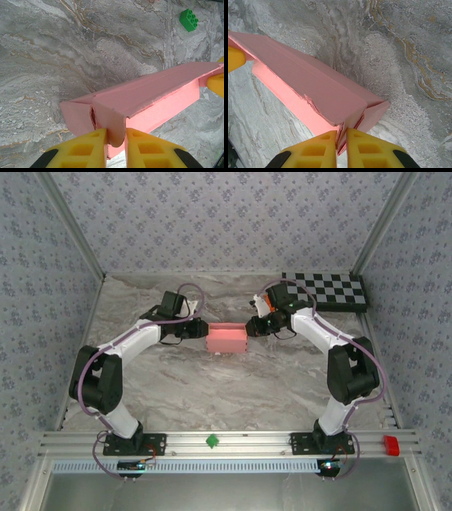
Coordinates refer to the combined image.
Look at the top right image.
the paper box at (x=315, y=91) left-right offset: 1.8 cm left
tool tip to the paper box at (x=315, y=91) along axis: 1.5 cm
